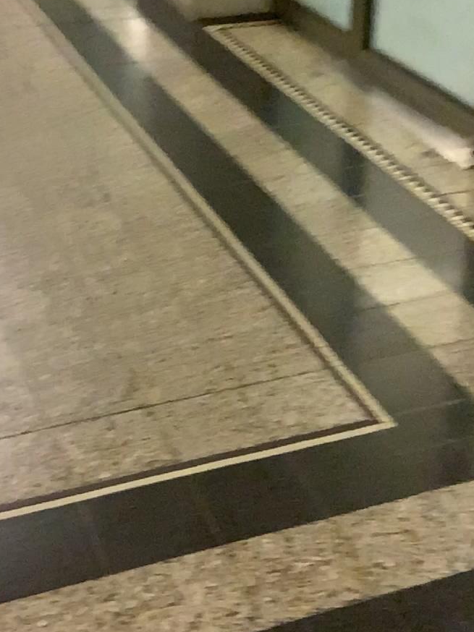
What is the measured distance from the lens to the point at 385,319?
2.63 meters

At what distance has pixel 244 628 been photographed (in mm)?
1821

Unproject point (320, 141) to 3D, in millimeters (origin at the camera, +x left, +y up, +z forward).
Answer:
(-267, 559, 3650)

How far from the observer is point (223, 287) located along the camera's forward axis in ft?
9.10

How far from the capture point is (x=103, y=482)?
213cm

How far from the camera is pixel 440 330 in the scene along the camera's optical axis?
2606 mm

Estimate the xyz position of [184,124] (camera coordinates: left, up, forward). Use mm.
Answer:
(171, 626, 3740)

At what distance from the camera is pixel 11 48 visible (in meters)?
4.42

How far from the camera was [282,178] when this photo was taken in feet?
11.0

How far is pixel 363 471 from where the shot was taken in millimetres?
2172

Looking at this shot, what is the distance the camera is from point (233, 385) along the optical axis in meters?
2.41
